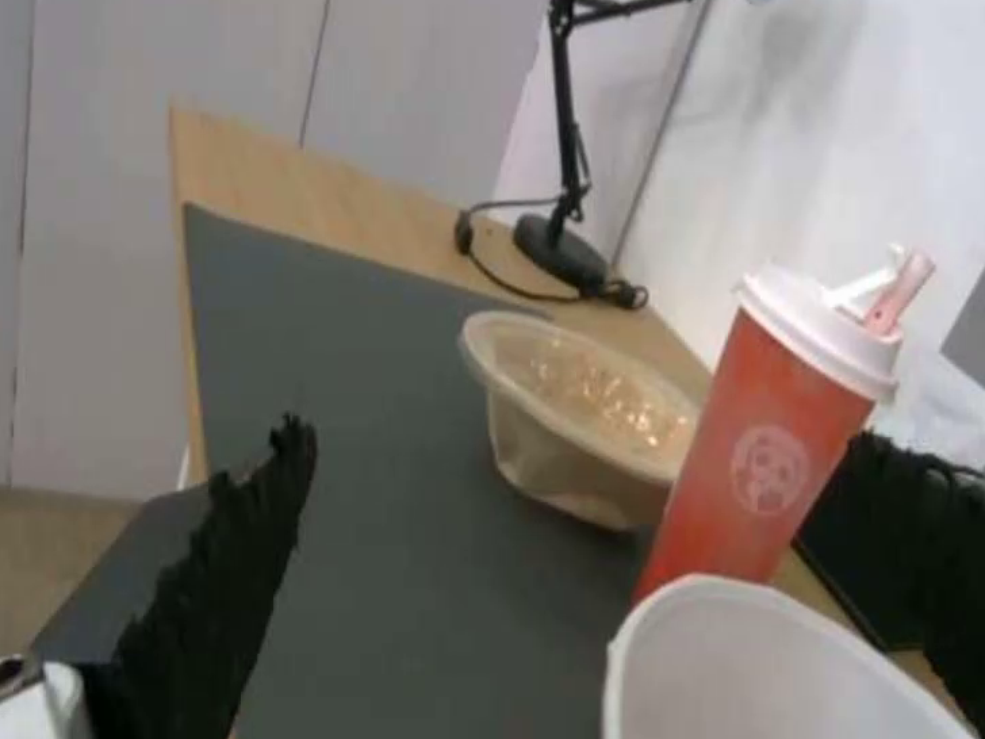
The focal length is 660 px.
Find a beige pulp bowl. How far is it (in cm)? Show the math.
Location: (608, 412)
Endpoints: (531, 496), (595, 341)
Size in pixels = √((595 − 531)² + (496 − 341)²) = 168 px
True size ≈ 13.0 cm
Distance from the camera = focal length × true size ÷ size in pixels = 660 × 13.0 ÷ 168 = 51.1 cm
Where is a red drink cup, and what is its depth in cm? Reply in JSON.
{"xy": [801, 375], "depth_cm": 31.0}
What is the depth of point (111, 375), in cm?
123.9
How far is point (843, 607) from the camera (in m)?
0.58
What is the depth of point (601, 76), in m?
1.15
